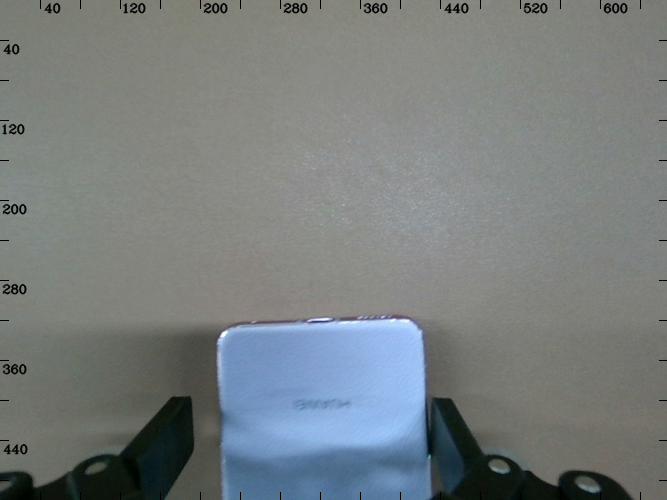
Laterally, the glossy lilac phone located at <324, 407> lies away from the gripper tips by 0.6 centimeters right.
